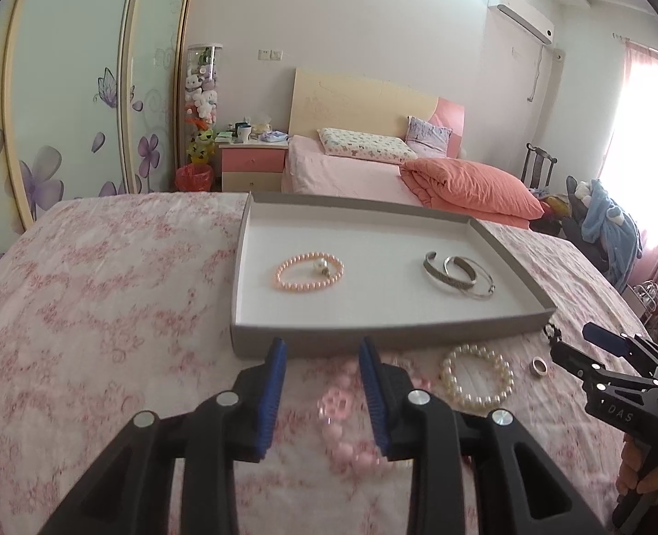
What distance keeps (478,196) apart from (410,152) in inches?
31.61

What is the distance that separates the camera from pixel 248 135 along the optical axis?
172.2 centimetres

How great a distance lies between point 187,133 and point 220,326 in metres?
2.06

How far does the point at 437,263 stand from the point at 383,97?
2057 millimetres

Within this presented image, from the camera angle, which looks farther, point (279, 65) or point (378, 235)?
point (279, 65)

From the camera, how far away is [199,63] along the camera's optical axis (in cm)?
139.1

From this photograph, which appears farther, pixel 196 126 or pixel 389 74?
pixel 389 74

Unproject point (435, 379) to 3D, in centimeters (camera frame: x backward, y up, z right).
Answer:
(-19.1, -8.4, 8.1)

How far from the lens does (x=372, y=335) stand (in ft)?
0.60

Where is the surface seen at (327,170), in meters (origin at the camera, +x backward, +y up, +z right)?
(-1.452, 0.517, -0.005)

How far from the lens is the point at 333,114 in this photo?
1903 millimetres

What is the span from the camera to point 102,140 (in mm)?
845

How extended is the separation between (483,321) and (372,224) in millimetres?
198

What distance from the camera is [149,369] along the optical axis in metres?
0.15

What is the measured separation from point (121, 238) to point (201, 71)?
1809mm

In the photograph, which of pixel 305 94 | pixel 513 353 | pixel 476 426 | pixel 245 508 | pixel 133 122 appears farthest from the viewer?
pixel 305 94

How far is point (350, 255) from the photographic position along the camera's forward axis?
299 millimetres

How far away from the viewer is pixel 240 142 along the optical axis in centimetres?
168.3

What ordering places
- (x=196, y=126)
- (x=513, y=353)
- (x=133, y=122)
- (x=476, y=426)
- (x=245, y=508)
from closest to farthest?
(x=476, y=426) < (x=245, y=508) < (x=513, y=353) < (x=133, y=122) < (x=196, y=126)

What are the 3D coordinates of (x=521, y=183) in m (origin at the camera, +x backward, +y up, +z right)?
(-1.257, 0.477, 1.070)

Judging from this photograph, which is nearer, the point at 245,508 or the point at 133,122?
the point at 245,508

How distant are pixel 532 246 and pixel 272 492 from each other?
0.57m

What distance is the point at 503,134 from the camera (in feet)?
7.34
